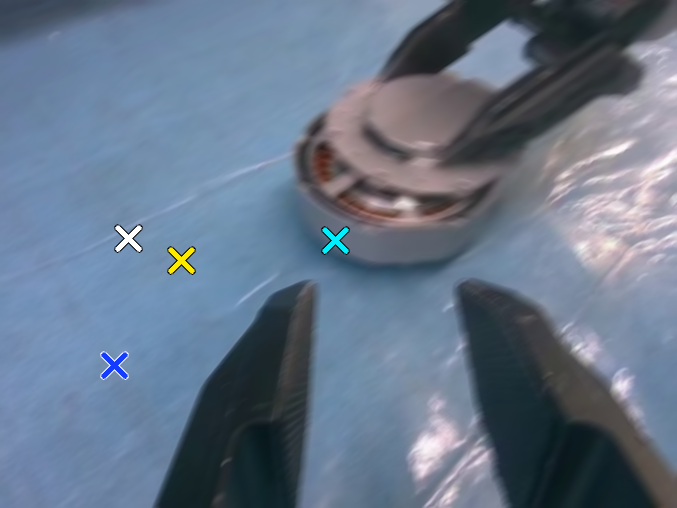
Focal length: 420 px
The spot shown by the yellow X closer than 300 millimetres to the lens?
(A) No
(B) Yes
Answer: B
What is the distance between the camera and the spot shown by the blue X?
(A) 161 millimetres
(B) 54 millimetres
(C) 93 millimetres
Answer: A
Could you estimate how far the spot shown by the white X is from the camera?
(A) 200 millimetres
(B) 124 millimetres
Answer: A
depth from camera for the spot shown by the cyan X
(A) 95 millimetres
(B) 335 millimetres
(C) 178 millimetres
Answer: C
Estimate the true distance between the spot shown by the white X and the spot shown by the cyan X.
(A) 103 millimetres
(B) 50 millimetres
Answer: A
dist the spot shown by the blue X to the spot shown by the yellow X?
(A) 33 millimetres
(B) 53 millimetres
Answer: B
